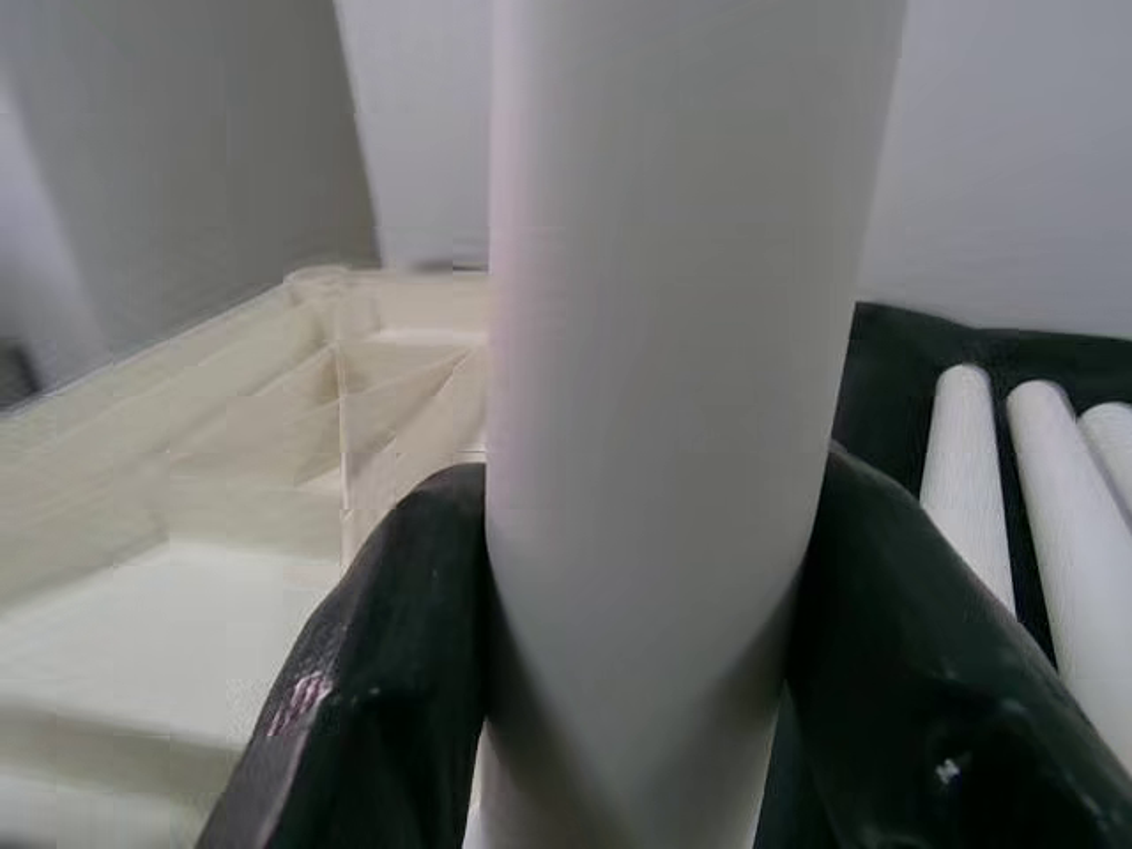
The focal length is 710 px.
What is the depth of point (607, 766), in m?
0.069
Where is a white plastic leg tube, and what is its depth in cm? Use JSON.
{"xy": [685, 151], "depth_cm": 5.5}
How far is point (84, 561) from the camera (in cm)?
27.7
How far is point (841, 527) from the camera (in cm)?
6.8
